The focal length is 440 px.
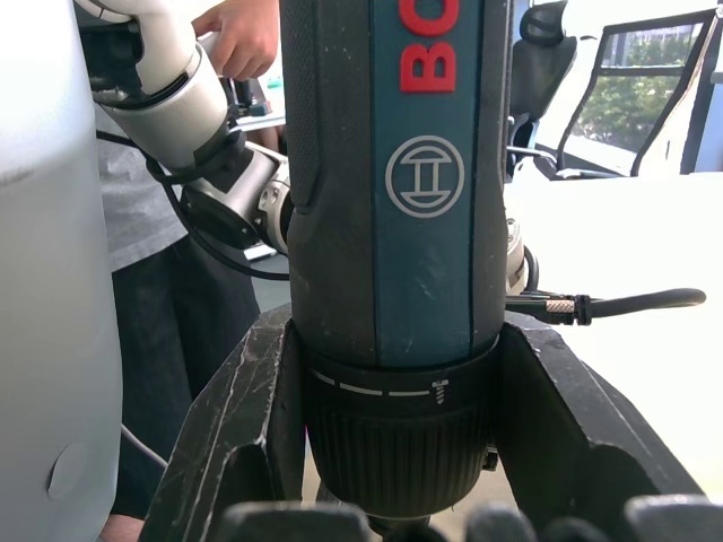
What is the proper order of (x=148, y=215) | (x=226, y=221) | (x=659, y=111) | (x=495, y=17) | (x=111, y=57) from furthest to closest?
(x=659, y=111) > (x=148, y=215) > (x=226, y=221) > (x=111, y=57) > (x=495, y=17)

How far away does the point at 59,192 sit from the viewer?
153mm

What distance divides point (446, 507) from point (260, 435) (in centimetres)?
4.6

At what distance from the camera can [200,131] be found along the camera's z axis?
0.256 meters

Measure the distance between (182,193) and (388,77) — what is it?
0.837 ft

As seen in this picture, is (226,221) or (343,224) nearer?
(343,224)

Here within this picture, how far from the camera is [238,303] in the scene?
2.309ft

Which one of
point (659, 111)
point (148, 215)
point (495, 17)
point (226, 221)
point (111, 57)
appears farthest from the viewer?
point (659, 111)

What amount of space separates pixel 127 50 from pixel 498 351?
0.223m

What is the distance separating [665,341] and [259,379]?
0.309 metres

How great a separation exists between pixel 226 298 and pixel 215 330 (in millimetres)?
53

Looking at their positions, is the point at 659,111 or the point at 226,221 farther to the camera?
the point at 659,111

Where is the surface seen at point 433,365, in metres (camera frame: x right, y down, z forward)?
(0.011, 0.015, 0.070)

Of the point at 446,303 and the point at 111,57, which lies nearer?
the point at 446,303

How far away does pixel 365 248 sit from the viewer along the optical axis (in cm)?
6.5

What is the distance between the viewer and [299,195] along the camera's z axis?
0.068 m

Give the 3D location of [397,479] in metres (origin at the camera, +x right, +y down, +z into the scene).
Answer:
(0.006, 0.038, 0.078)

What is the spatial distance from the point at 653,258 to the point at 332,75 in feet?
1.396

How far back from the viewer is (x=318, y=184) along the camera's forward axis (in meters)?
0.066

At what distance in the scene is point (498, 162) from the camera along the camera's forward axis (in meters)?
0.065

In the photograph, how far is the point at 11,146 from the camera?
13.3 centimetres

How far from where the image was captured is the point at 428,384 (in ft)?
0.230

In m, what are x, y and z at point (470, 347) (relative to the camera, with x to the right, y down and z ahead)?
(0.018, 0.013, 0.071)
